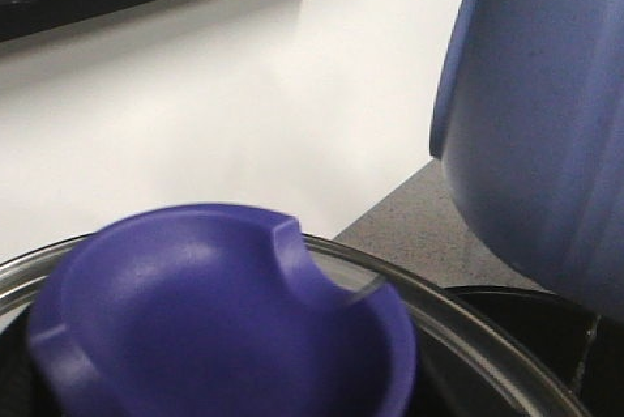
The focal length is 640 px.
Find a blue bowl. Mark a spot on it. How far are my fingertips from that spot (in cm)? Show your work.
Where the fingertips would meet: at (216, 346), depth ≈ 11.6 cm
Blue bowl: at (205, 360), depth ≈ 10.6 cm
Forward = object depth − fingertip depth = 10.6 − 11.6 = -1.0 cm
Right of the fingertips ≈ -0.2 cm
Down from the fingertips ≈ -0.1 cm
Straight-line distance = √(forward² + right² + down²) = √((-1.0)² + (-0.2)² + (-0.1)²) = 1.0 cm
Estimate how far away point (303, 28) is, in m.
0.535
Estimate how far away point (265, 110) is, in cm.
52.3
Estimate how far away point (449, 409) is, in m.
0.093
